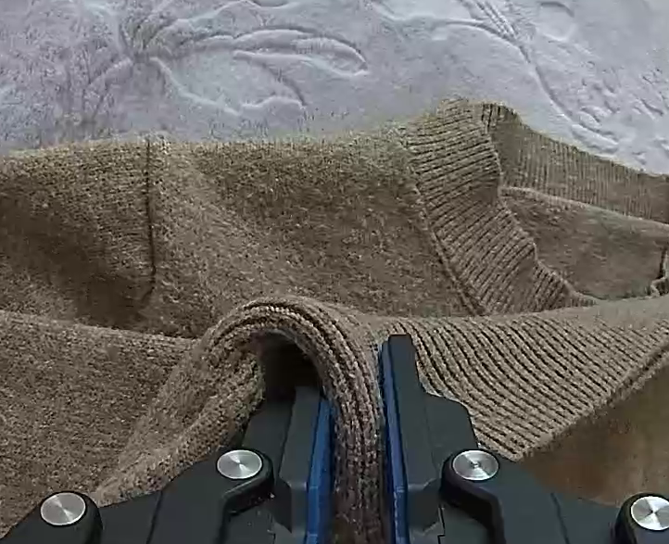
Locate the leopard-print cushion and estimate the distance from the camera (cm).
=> not in this picture
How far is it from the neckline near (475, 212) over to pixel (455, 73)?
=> 5.0cm
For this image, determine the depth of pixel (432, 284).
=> 15.9cm
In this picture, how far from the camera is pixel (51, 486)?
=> 10.4cm
